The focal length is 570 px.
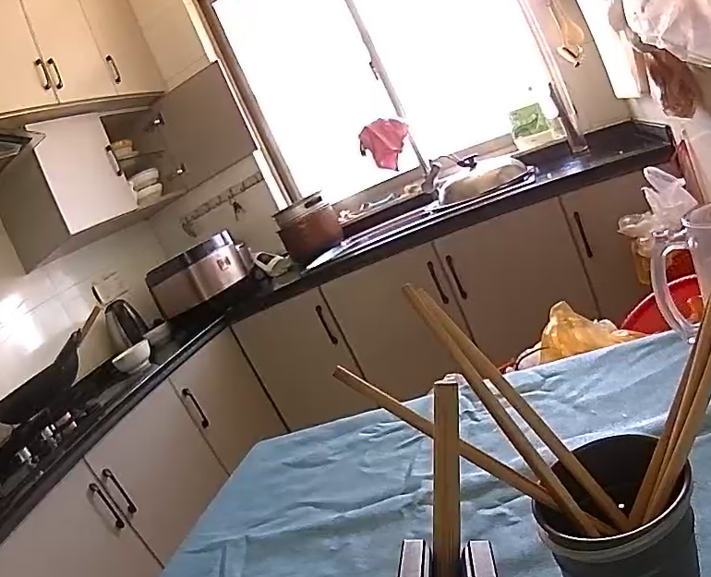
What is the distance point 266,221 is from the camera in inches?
89.34

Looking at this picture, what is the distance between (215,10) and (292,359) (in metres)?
1.542

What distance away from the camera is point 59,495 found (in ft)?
3.461

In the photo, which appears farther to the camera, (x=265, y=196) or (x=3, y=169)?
(x=265, y=196)

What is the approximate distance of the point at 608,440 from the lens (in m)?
0.273

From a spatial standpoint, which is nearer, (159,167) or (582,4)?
(582,4)

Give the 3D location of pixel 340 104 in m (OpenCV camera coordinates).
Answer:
(-0.075, -0.731, 2.169)

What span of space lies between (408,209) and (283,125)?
25.36 inches

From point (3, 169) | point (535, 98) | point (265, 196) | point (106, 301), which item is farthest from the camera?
point (265, 196)

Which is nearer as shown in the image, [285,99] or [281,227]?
[281,227]

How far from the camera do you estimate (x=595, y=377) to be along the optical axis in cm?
53.1

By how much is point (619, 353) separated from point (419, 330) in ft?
3.584

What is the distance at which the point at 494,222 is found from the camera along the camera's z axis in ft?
4.877

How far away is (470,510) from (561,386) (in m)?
0.187

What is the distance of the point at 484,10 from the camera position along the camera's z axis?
1870 mm

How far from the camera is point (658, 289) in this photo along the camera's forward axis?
0.462 meters

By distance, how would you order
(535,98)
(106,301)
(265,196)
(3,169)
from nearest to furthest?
(3,169)
(535,98)
(106,301)
(265,196)

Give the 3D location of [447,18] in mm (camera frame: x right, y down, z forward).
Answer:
(298, -1020, 1923)

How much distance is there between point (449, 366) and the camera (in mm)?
1650

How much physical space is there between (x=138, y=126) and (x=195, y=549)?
2.125 m

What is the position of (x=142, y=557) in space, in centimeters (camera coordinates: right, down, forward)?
(-53.0, 60.5, 117.6)

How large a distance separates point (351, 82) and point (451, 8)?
1.562 ft

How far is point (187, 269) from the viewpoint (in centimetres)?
178.2
